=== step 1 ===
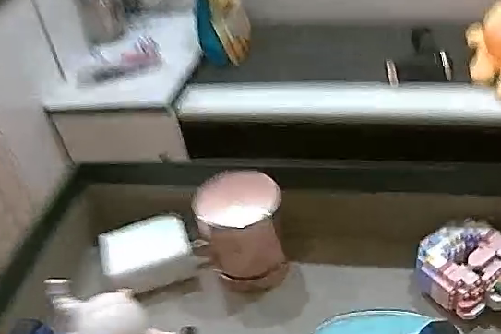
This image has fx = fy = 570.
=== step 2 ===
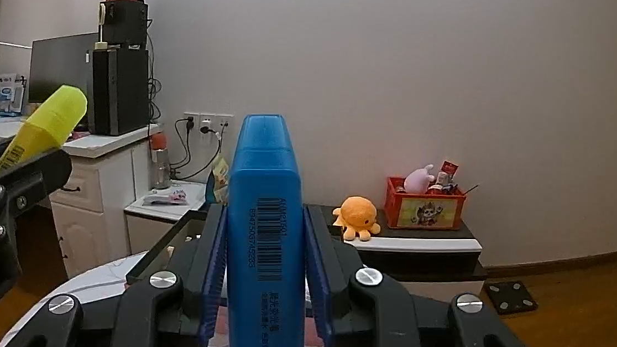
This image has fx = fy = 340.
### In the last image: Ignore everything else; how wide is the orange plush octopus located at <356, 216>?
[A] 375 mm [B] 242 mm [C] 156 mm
[C]

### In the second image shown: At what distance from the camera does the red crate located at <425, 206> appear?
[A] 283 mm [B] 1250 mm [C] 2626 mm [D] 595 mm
[B]

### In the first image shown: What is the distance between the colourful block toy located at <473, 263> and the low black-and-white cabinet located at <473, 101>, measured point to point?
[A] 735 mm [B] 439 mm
[A]

